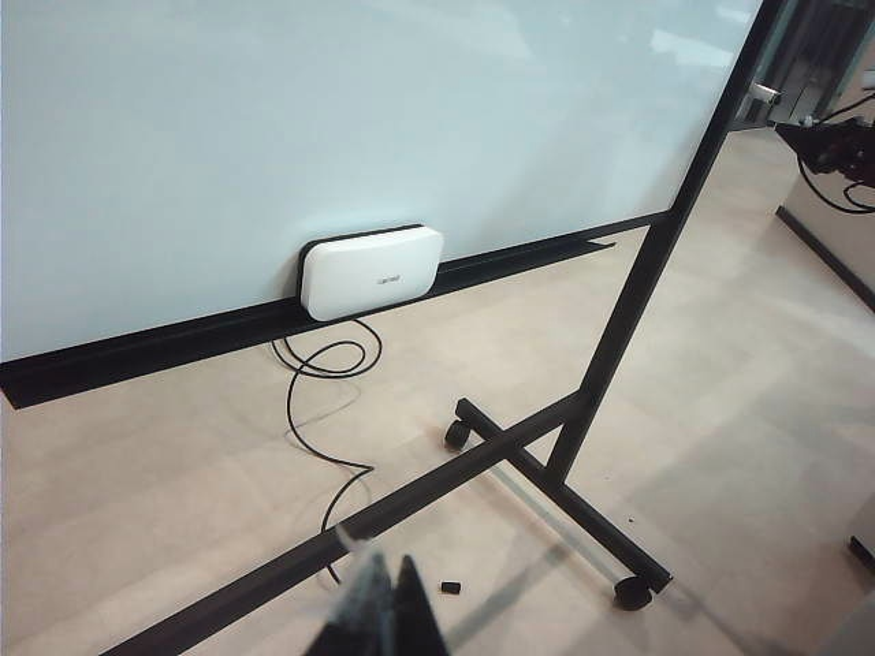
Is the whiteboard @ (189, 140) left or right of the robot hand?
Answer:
left
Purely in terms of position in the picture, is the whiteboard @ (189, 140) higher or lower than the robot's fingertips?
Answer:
higher
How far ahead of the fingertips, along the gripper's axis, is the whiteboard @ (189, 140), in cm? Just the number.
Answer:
30.2
